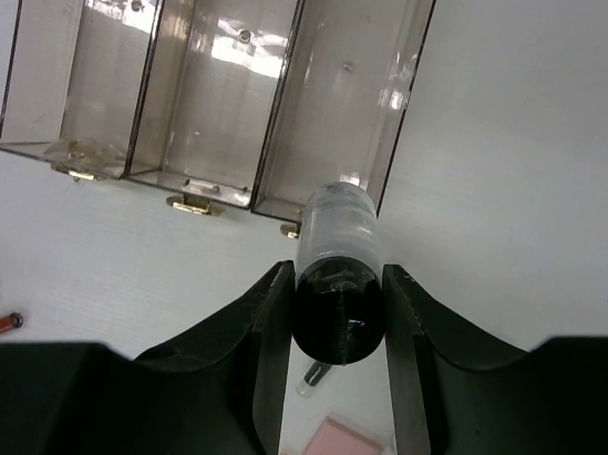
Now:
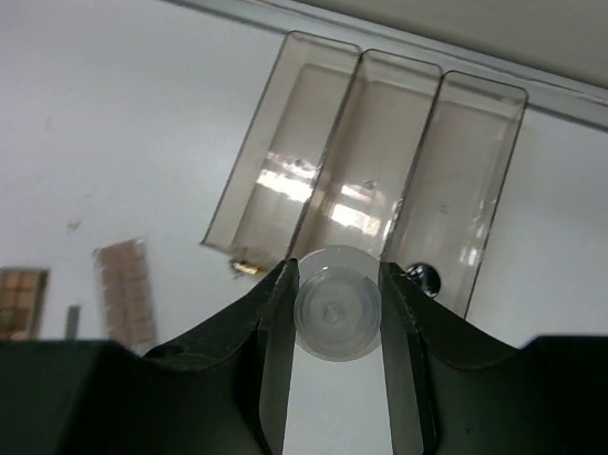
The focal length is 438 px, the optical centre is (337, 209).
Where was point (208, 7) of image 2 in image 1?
out of view
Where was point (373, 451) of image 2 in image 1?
hidden
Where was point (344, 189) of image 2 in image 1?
[210, 46]
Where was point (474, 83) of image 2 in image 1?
out of view
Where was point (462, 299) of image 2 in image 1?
[374, 190]
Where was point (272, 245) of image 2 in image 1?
[114, 135]
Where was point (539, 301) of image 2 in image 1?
[466, 181]
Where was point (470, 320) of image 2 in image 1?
[384, 211]
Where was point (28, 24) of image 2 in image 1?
out of view
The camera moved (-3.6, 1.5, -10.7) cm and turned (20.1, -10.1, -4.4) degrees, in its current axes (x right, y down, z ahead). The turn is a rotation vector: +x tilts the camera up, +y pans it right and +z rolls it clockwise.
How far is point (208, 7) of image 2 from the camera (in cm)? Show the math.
Same point in image 1: out of view, so can't triangulate
Depth ~ 51.6 cm
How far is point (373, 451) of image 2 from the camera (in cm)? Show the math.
Same point in image 1: hidden, so can't triangulate
Depth ~ 39.5 cm
